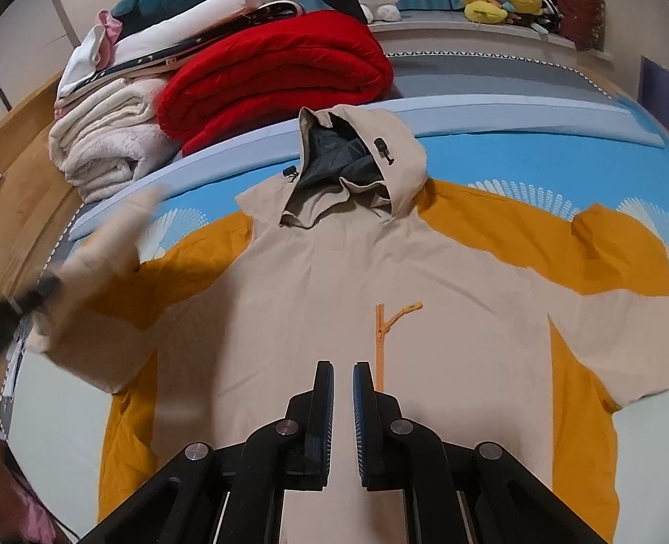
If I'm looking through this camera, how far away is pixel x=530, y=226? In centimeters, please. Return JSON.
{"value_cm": 30.0}
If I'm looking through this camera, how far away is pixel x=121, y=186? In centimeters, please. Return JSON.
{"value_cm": 69.6}
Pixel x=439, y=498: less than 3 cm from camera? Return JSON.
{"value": false}
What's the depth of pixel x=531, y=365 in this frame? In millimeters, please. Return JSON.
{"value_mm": 214}
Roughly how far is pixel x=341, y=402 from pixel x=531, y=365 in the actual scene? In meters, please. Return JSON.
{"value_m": 0.180}
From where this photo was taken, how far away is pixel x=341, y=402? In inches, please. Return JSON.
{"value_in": 9.6}
